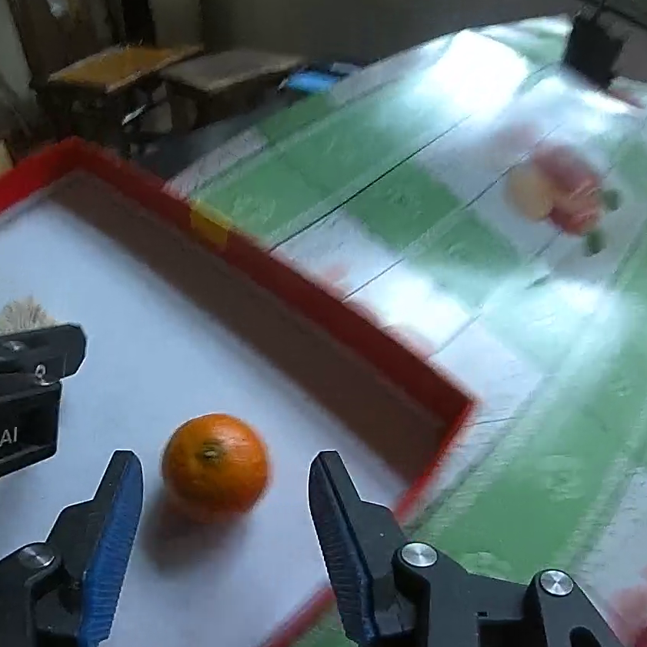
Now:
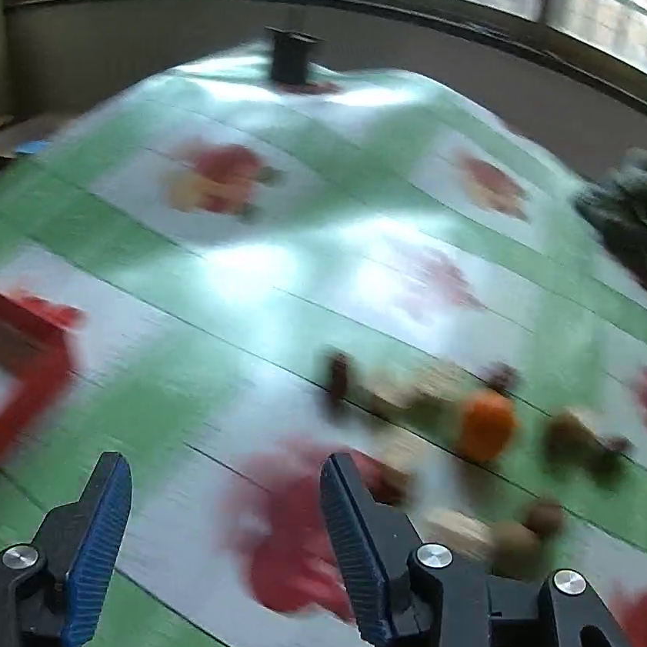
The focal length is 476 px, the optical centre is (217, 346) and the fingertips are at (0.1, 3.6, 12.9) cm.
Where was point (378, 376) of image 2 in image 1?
out of view
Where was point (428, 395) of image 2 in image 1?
out of view
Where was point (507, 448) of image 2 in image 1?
out of view
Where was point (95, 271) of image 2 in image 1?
[428, 275]
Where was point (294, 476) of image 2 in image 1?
out of view
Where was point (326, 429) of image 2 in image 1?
out of view
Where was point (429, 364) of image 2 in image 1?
out of view
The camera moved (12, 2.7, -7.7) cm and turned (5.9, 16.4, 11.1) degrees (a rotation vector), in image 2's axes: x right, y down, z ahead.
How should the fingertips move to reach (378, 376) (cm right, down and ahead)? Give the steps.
Match in image 1: out of view, so can't triangulate
Estimated depth ≈ 23.8 cm
Right of the camera ≈ 8.4 cm
Down from the camera ≈ 1.6 cm
Offset = (right, down, depth) - fingertips = (8.4, 1.6, 23.8) - (0.1, 3.6, 12.9) = (8.3, -2.0, 10.9) cm
Would the fingertips close on that exact spot? no
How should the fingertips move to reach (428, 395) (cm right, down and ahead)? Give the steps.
Match in image 1: out of view, so can't triangulate
Estimated depth ≈ 22.8 cm
Right of the camera ≈ 10.9 cm
Down from the camera ≈ 2.5 cm
Offset = (right, down, depth) - fingertips = (10.9, 2.5, 22.8) - (0.1, 3.6, 12.9) = (10.8, -1.1, 9.9) cm
Would the fingertips close on that exact spot? no
